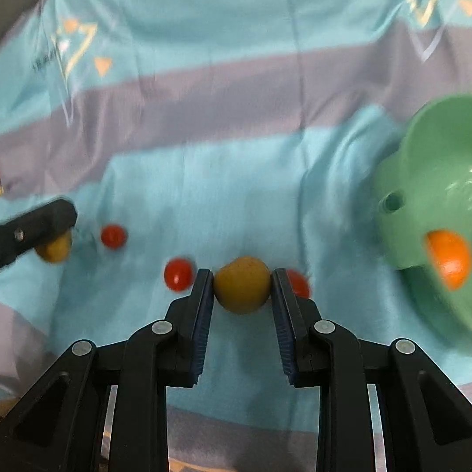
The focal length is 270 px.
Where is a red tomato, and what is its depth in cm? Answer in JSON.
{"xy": [179, 277], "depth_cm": 20.8}
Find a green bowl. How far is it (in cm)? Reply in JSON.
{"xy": [450, 161], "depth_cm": 18.6}
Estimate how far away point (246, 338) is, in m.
0.178
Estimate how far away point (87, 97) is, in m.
0.359
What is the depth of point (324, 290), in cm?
17.8
